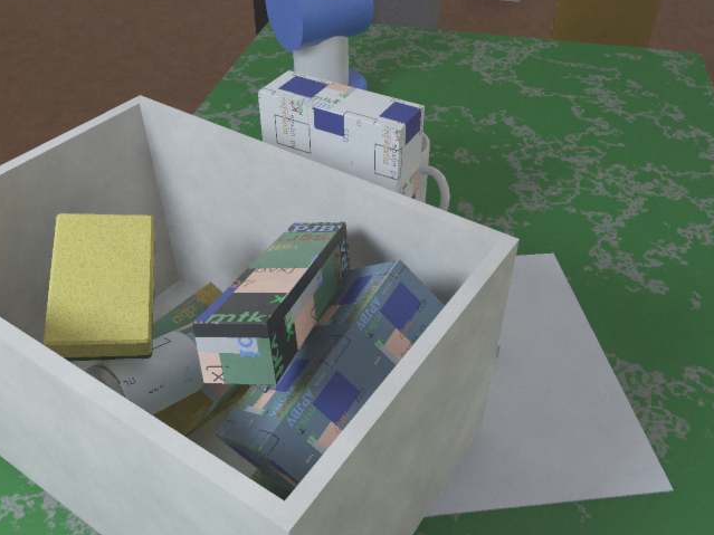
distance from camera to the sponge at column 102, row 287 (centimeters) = 50
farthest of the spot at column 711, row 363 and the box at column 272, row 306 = spot at column 711, row 363
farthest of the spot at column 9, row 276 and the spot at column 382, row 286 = spot at column 9, row 276
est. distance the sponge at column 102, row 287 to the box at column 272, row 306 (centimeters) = 18
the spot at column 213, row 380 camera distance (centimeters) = 39
